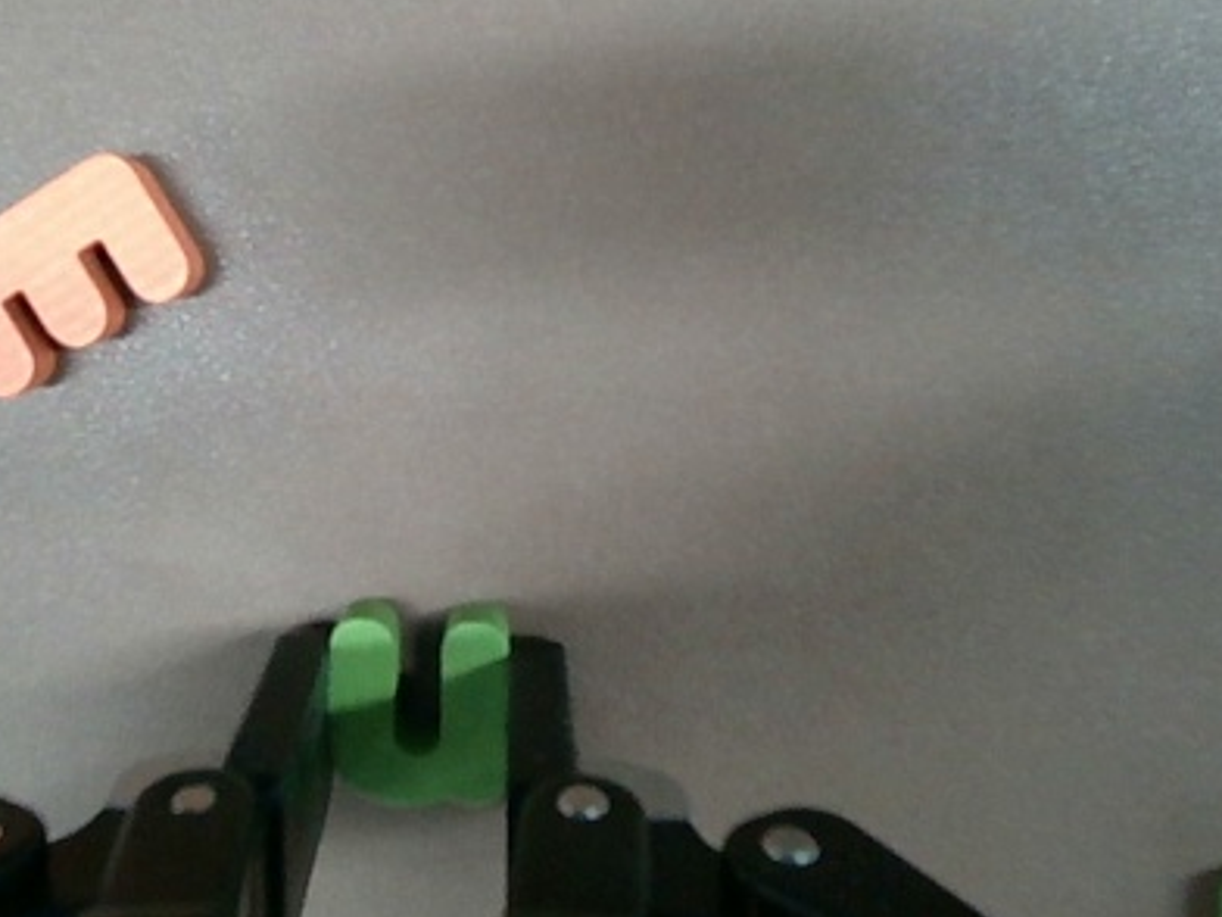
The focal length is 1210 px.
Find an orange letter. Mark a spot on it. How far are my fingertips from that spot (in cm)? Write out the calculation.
Where the fingertips would meet: pixel (417, 744), depth ~ 16.4 cm
Orange letter: pixel (67, 272), depth ~ 15.2 cm
Forward = object depth - fingertip depth = 15.2 - 16.4 = -1.2 cm
Right of the fingertips ~ -4.4 cm
Down from the fingertips ~ -6.4 cm
Total distance = sqrt(forward**2 + right**2 + down**2) = sqrt((-1.2)**2 + (-4.4)**2 + (-6.4)**2) = 7.9 cm
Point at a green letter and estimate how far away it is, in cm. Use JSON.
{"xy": [419, 703], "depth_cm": 15.9}
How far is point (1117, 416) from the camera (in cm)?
15.4
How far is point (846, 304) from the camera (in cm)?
15.5
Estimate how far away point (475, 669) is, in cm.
15.1
